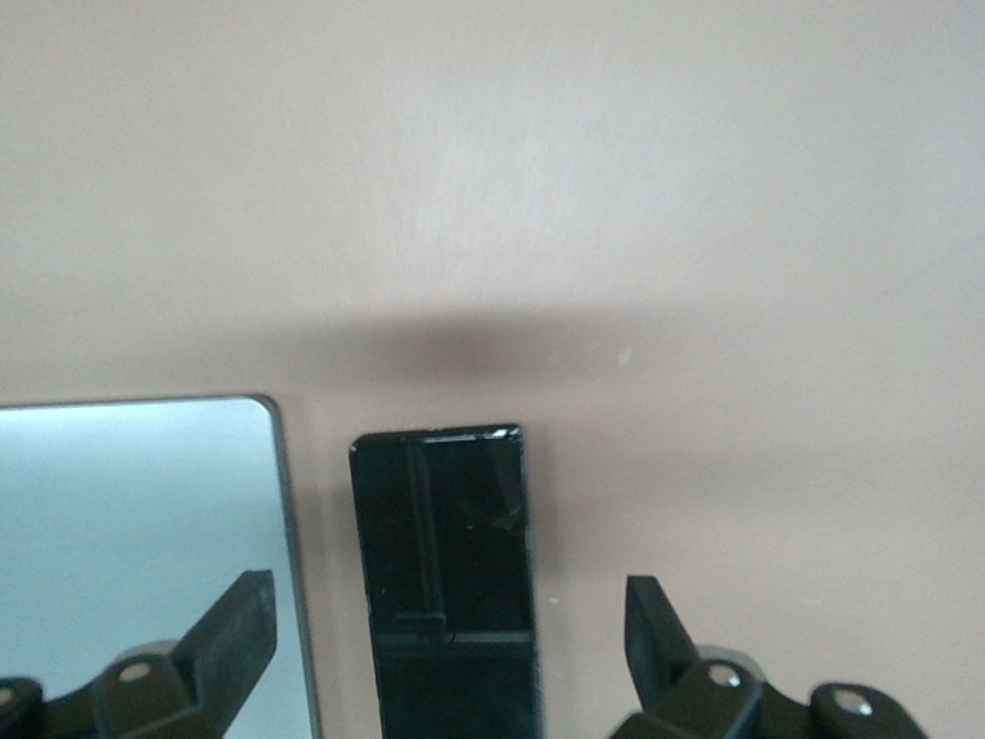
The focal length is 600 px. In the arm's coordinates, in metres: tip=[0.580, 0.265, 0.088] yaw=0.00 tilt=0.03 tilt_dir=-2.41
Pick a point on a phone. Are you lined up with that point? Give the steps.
Phone: at (447, 576)
Where the gripper would land: (473, 489)
Error right in the image ≈ -0.012 m
Error up in the image ≈ -0.039 m
Image right, in the arm's axes = (cos(yaw), sin(yaw)) = (cos(0.00), sin(0.00)) = (1.000, 0.000)
Image up, in the arm's axes = (-sin(yaw), cos(yaw)) = (0.000, 1.000)
Move = error right × image right + error up × image up = -0.012 × (1.000, 0.000) + (-0.039) × (0.000, 1.000) = (-0.012, -0.039) m
Target = tip + move = (0.580, 0.265) + (-0.012, -0.039) = (0.568, 0.226) m
Length of the move = √((-0.012)² + (-0.039)²) = 0.041 m
Lined up (within 0.02 m)? 0.041 ≥ 0.02, so no
